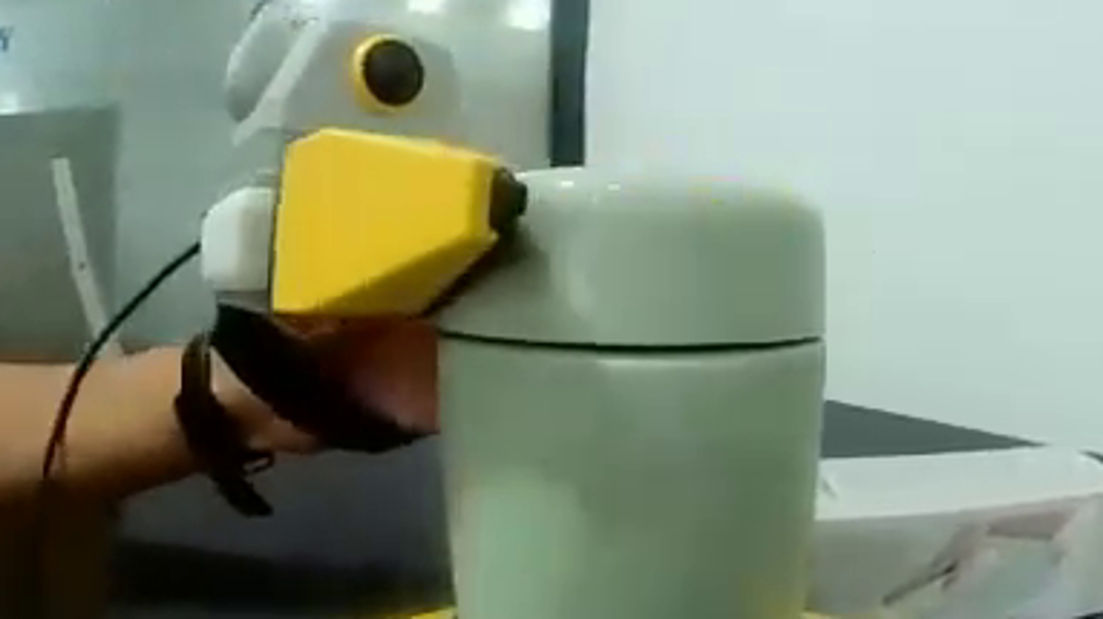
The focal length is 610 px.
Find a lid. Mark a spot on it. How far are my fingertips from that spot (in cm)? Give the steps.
Where the fingertips would meet: at (690, 591), depth: about 12.8 cm
Lid: at (620, 263), depth: about 6.7 cm
Forward = object depth - fingertip depth = 6.7 - 12.8 = -6.1 cm
Right of the fingertips: about -1.3 cm
Down from the fingertips: about -6.4 cm
Total distance = sqrt(forward^2 + right^2 + down^2) = sqrt((-6.1)^2 + (-1.3)^2 + (-6.4)^2) = 8.9 cm
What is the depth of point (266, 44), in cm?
15.0
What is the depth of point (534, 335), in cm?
7.0
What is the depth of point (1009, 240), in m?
0.505
